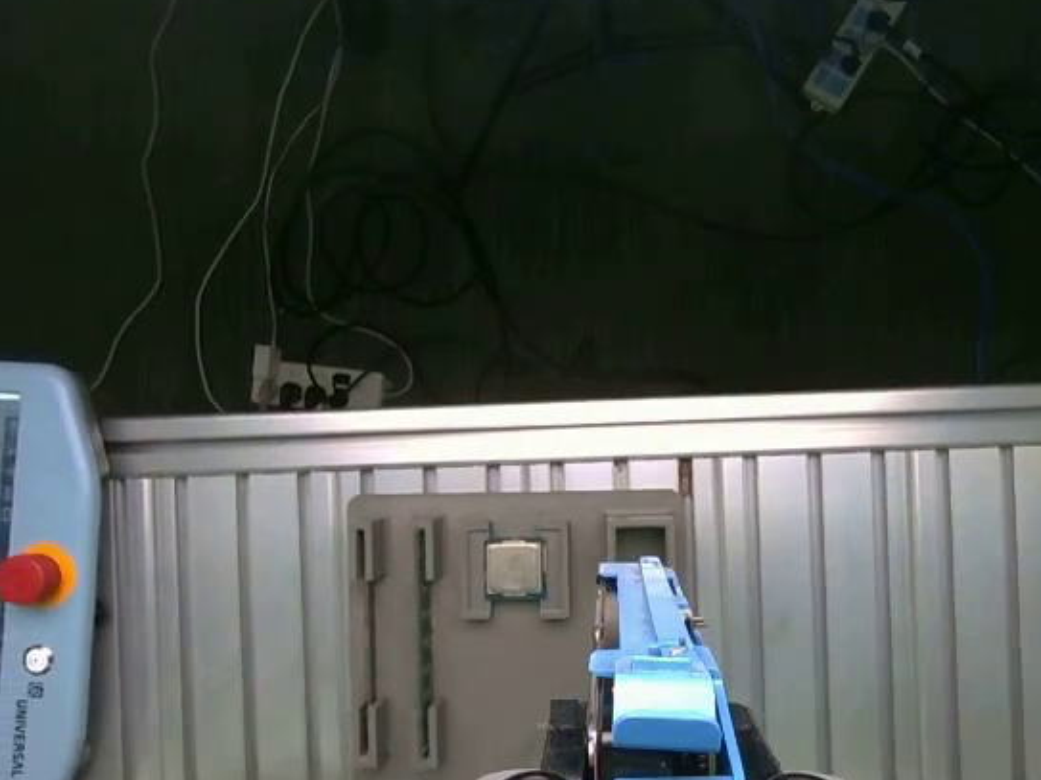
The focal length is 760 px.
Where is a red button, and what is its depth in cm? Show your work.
Pixel: (29, 577)
Opposite edges: (30, 554), (30, 604)
Apparent size = 604 − 554 = 50 px
Actual size ≈ 2.9 cm
Distance from the camera = focal length × actual size ÷ apparent size = 760 × 2.9 ÷ 50 = 44.1 cm
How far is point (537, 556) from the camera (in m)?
0.453
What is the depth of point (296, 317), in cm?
133.1
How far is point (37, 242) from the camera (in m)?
1.349
